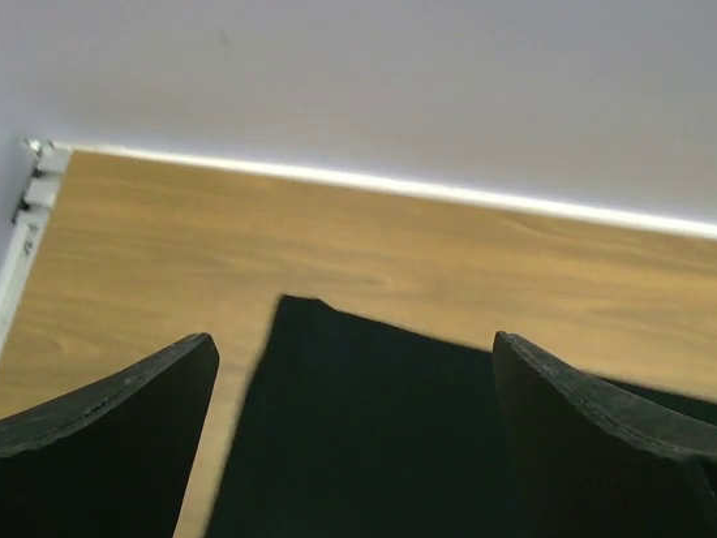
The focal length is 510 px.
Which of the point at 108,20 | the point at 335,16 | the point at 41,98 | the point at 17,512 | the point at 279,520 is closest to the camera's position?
the point at 17,512

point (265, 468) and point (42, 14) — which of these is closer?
point (42, 14)

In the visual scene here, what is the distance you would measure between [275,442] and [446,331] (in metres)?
0.141

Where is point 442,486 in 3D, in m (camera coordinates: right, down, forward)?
(0.056, 0.145, 0.331)

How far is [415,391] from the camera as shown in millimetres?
351

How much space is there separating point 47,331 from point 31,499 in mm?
348

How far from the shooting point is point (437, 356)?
14.09 inches

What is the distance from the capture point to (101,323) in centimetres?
37.1

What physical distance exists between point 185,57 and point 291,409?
0.753 ft

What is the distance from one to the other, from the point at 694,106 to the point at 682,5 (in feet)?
0.248

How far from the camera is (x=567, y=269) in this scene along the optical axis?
1.236 ft

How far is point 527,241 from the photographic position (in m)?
0.384

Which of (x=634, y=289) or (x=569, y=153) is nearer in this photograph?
(x=569, y=153)

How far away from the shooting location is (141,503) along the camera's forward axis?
0.341 feet

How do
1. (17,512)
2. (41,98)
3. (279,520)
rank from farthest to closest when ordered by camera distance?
(41,98)
(279,520)
(17,512)

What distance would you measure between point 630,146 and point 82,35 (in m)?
0.328

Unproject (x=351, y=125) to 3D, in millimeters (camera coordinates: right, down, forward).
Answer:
(-4, -94, 340)

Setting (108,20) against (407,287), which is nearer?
(108,20)

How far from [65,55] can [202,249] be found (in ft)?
0.485

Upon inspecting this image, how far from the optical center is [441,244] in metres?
0.385

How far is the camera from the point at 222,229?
1.286 ft

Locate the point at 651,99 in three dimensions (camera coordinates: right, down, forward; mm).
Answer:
(155, -90, 267)

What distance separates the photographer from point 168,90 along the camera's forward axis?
13.11 inches
